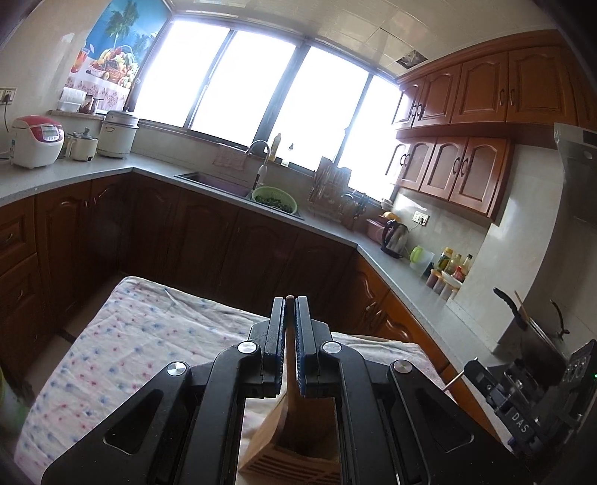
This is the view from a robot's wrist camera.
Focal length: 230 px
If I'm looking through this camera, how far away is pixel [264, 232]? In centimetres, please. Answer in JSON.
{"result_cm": 127.2}

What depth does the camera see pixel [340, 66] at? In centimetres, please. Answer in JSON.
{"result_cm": 158.7}

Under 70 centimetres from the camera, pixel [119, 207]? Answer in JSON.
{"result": false}

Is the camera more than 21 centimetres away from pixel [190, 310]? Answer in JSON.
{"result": true}

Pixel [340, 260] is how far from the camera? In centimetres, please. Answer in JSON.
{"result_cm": 135.1}

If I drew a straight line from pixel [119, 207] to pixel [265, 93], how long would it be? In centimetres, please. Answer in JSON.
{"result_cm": 145.7}

